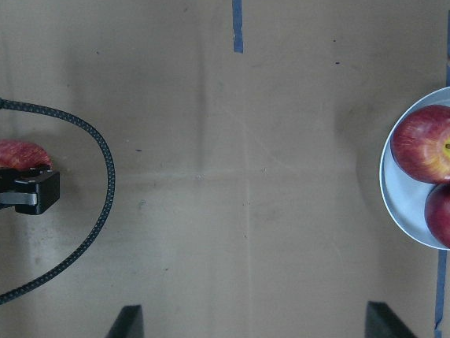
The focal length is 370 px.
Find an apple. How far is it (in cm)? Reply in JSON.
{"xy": [433, 140], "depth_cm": 34.4}
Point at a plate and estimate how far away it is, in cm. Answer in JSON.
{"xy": [404, 194], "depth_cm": 41.6}
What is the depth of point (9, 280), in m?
0.42
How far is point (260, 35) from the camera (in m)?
0.39
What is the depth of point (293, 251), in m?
0.43
